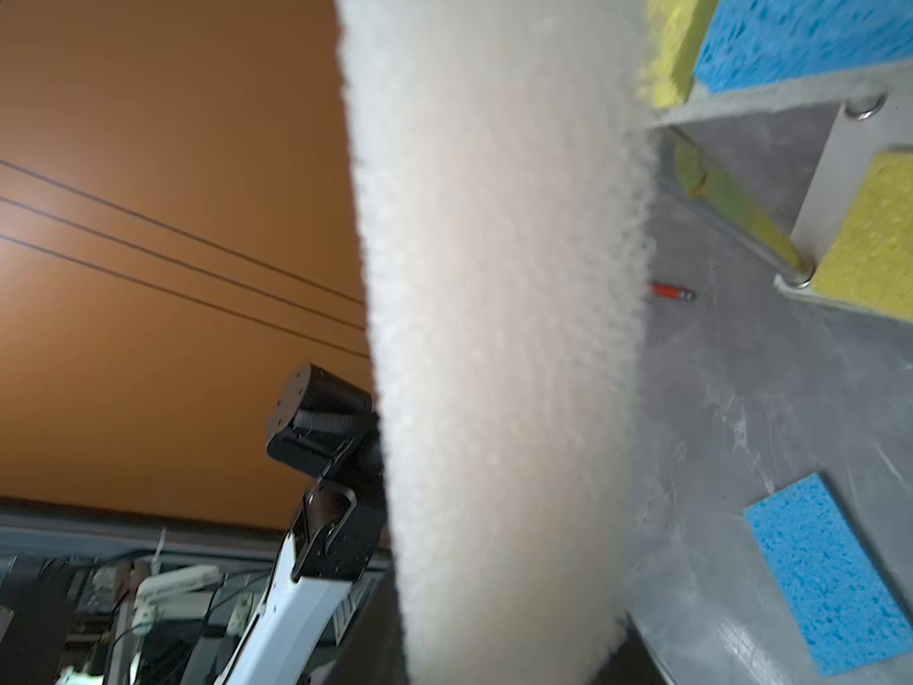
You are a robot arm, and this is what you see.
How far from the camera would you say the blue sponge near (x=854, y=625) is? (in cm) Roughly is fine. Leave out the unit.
36
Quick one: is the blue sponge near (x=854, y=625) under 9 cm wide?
yep
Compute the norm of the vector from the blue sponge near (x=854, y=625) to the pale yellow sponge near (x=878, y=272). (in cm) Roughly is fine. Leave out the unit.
25
